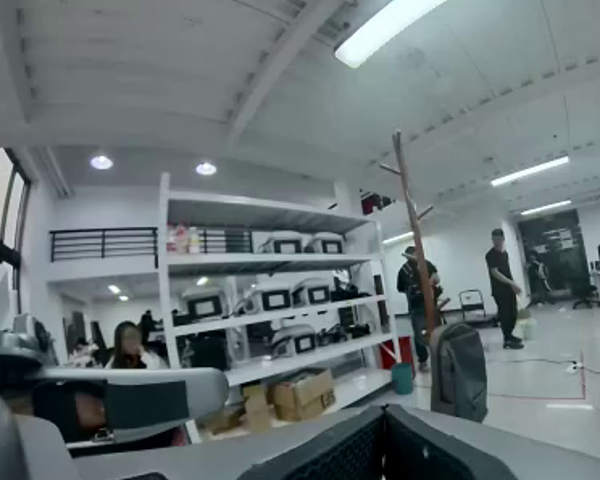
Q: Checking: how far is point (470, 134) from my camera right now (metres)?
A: 2.53 meters.
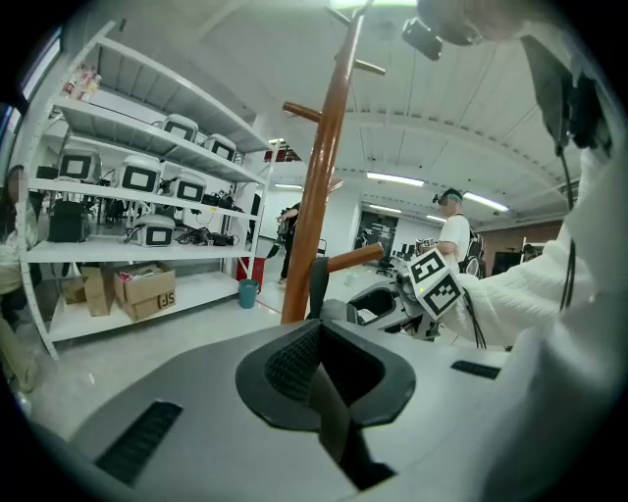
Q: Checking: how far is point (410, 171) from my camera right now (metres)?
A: 2.80 meters.
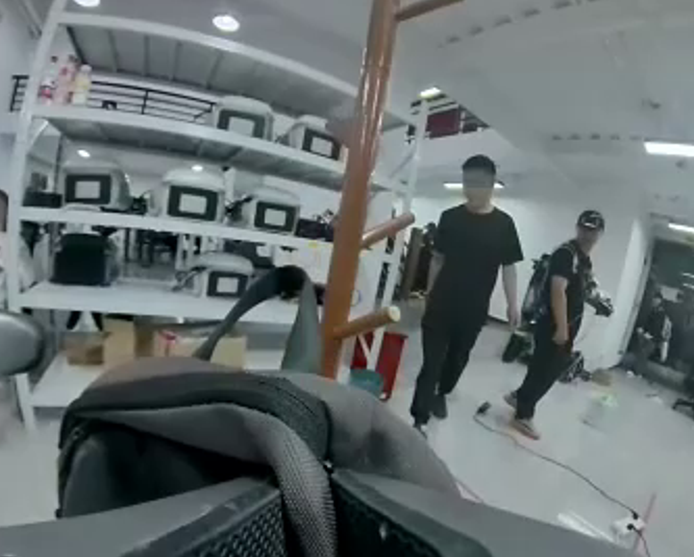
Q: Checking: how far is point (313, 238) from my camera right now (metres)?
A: 1.88 meters.
